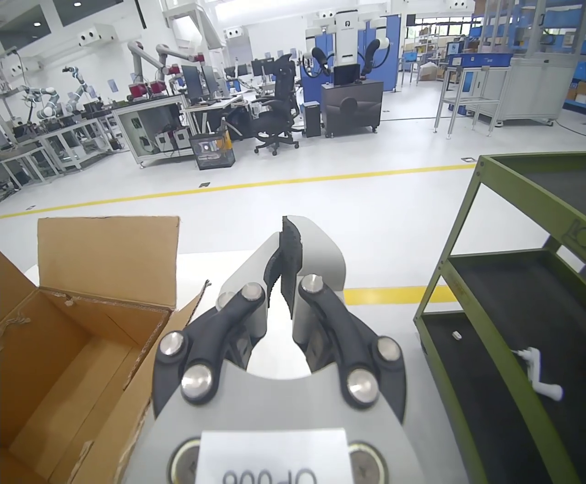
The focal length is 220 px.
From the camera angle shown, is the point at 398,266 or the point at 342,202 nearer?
the point at 398,266

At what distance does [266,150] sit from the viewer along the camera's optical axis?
3266 millimetres

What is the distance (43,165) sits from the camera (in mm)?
3737

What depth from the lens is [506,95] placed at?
2560 millimetres

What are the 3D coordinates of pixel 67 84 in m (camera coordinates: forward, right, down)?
(4.537, -4.897, -3.464)

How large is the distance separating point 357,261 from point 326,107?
8.940ft

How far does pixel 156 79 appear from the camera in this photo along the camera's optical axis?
3442 millimetres

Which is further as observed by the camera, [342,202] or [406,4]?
[406,4]

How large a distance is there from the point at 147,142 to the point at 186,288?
11.815ft

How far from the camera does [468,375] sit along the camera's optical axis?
27.36 inches

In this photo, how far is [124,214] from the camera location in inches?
88.04

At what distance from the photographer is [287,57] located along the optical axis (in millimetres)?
2838

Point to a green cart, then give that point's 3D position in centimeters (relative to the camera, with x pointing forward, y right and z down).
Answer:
(513, 293), at (57.5, 66.3, 16.3)

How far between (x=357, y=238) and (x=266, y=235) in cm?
66.4

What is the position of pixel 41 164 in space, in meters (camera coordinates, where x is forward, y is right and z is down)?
(3.724, -4.426, -1.312)

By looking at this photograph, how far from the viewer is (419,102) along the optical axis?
14.807ft

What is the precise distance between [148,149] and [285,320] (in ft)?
12.501

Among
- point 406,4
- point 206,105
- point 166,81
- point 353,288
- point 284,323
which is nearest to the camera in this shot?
point 284,323
